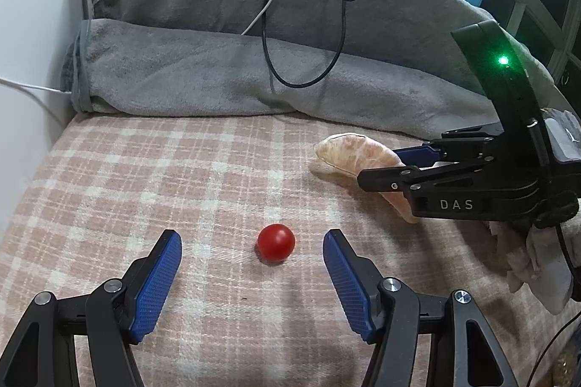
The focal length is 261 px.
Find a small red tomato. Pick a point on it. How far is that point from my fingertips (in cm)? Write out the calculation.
Where the fingertips would meet: at (252, 233), depth ≈ 13.1 cm
Small red tomato: at (276, 242), depth ≈ 16.1 cm
Ahead = object depth - fingertip depth = 16.1 - 13.1 = 3.0 cm
Right of the fingertips ≈ 1.5 cm
Down from the fingertips ≈ 1.5 cm
Straight-line distance = √(ahead² + right² + down²) = √(3.0² + 1.5² + 1.5²) = 3.7 cm
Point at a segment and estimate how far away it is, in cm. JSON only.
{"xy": [359, 156], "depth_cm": 20.4}
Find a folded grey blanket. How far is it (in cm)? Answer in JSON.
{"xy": [215, 71], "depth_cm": 25.2}
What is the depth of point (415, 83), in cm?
26.6
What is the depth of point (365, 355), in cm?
12.4
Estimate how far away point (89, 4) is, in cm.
21.3
